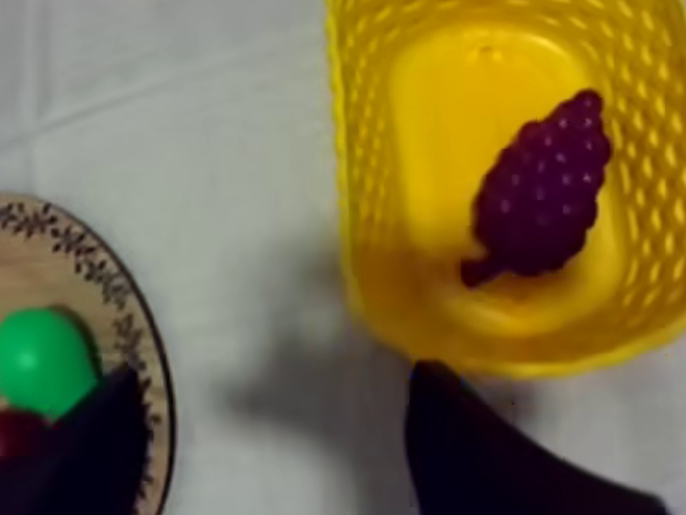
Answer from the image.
| camera depth of the spot at (381, 397) | 34.9cm. |
| depth to the spot at (576, 309) | 34.0cm. |
| the spot at (421, 72) distance to camera | 37.0cm. |
| estimated 3D distance, the spot at (400, 64) to the spot at (0, 229) | 29.1cm. |
| the spot at (400, 64) depth from viewpoint | 36.9cm. |
| depth of the spot at (0, 229) | 38.5cm. |
| depth to the spot at (191, 469) | 35.5cm. |
